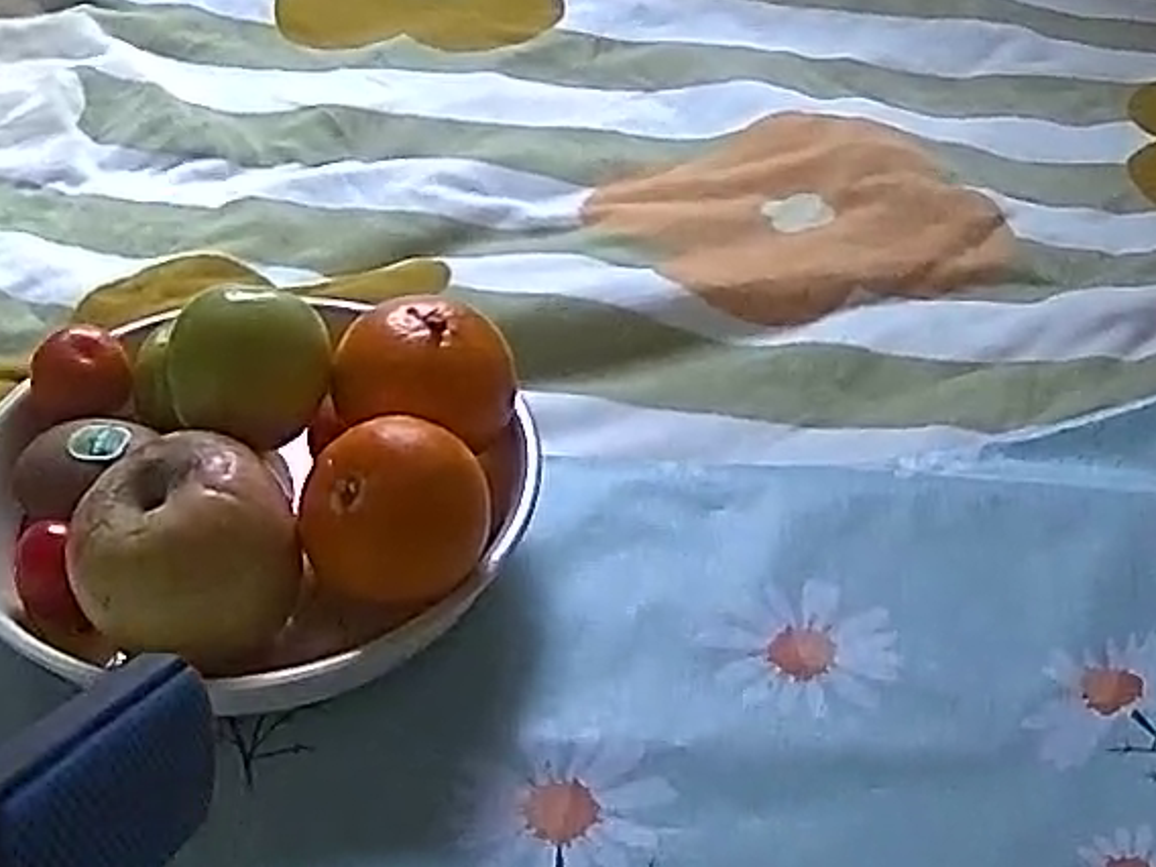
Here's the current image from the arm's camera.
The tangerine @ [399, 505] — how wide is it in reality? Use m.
I'd estimate 0.055 m.
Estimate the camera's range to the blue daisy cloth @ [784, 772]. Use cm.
About 42.9 cm.
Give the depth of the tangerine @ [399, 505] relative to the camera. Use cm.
It's roughly 42.5 cm from the lens.
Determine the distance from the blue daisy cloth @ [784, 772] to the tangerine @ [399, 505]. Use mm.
It comes to 136 mm.
